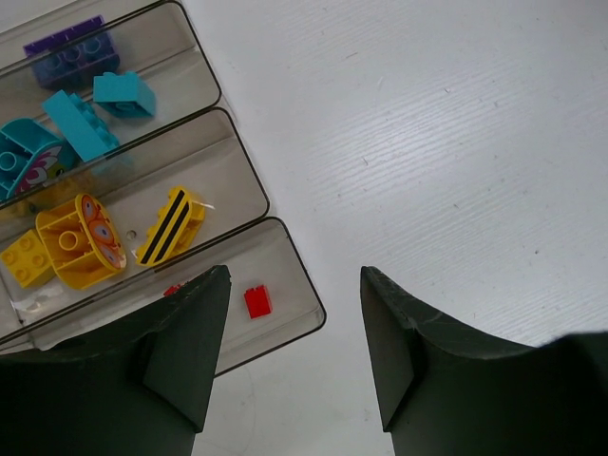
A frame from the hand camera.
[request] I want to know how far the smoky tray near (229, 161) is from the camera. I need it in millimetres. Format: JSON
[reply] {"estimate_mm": 292}
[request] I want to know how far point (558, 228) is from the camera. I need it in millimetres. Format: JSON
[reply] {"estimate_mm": 290}
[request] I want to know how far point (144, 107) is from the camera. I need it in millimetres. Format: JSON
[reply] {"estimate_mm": 273}
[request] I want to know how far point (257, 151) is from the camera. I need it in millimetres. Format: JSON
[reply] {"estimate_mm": 293}
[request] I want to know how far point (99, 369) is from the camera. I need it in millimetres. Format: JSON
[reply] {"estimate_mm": 59}
